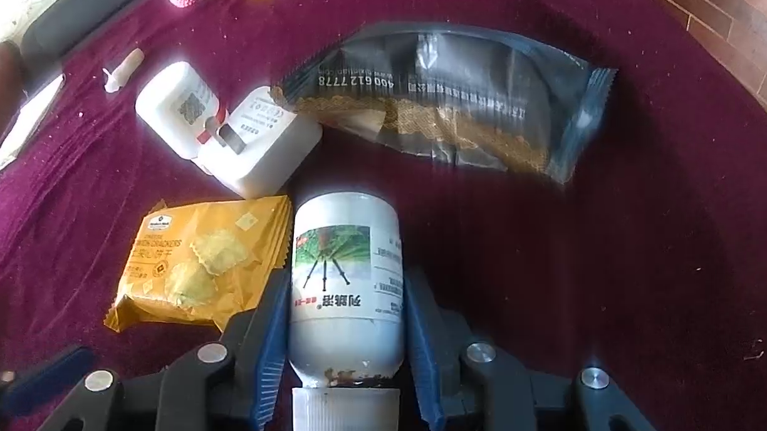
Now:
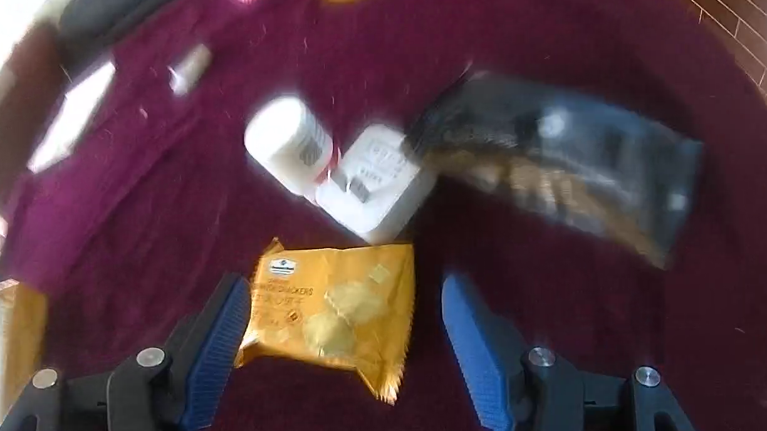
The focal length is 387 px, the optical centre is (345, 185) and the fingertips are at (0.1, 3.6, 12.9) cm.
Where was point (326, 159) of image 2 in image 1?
[209, 117]
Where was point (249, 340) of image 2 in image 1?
[120, 296]
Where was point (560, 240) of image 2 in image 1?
[454, 181]
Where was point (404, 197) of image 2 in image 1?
[278, 145]
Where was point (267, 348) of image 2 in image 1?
[136, 303]
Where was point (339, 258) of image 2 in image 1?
[210, 209]
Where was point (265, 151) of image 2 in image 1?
[151, 110]
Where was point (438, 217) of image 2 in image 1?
[321, 170]
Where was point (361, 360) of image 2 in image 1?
[221, 313]
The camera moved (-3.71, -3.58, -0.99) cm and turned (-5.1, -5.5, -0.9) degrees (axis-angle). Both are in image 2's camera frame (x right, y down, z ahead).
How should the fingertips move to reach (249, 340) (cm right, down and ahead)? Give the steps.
Match in image 1: (120, 296)
Lens distortion: large, but it mostly cancels out here
With the camera's turn undone = (120, 296) rotated by (5.1, 5.5, 0.9) degrees = (170, 252)
Shift in y = 252 - 340 = -88 px
Pixels from centre = 252 - 185 = 67 px
Depth = (focal length * move down - pixels from centre * move ahead) / shift = (387 * (-3.58) - 67 * (-0.99)) / (-88) = (-1385.46 - (-66.33)) / (-88) = -1319.13 / (-88) = 15.0 cm
Right of the camera ≈ -4.1 cm
Down from the camera ≈ 6.5 cm
Offset = (right, down, depth) - fingertips = (-4.1, 6.5, 15.0) - (0.1, 3.6, 12.9) = (-4.2, 2.9, 2.1) cm
Would closing now pinch that exact spot? no
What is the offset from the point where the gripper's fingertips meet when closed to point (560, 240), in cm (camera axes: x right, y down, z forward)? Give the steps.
Match in image 1: (454, 181)
Lens distortion: too large to triangulate
Depth ≈ 14.3 cm
Right of the camera ≈ 9.0 cm
Down from the camera ≈ 2.3 cm
Offset = (right, down, depth) - fingertips = (9.0, 2.3, 14.3) - (0.1, 3.6, 12.9) = (8.9, -1.3, 1.4) cm
Would closing now pinch that exact spot? no
